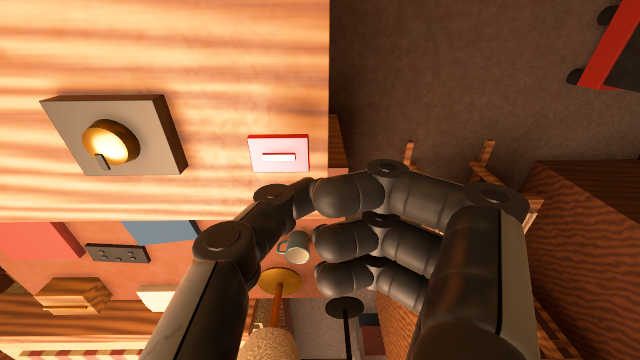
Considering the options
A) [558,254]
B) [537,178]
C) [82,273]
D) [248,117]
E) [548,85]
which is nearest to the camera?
[248,117]

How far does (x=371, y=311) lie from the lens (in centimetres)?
226.3

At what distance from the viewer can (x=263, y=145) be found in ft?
1.162

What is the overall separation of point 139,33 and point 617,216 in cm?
170.4

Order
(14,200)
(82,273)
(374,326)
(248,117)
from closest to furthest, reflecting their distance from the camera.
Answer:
(248,117), (14,200), (82,273), (374,326)

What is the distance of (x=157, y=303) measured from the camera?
1116mm

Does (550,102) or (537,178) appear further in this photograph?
(537,178)

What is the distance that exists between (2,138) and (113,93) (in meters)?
0.256

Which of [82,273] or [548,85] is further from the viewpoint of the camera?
[548,85]

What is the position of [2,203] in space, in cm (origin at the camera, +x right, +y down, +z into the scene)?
(-70.1, 5.2, 53.0)

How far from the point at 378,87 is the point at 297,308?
201.3 cm

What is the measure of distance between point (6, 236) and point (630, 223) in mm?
2403

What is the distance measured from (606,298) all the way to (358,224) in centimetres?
165.2

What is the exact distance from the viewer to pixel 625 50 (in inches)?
37.45

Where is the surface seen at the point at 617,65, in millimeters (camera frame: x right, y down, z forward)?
(1211, -466, 977)

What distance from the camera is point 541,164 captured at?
53.54 inches

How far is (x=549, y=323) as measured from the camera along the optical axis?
113.7 cm

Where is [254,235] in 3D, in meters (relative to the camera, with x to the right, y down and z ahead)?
(-0.026, 0.022, 0.094)

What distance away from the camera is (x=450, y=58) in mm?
1106

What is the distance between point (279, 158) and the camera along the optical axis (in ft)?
1.175

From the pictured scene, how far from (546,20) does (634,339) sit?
4.455 feet

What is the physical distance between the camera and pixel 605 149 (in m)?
1.363

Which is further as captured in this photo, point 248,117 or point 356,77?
point 356,77
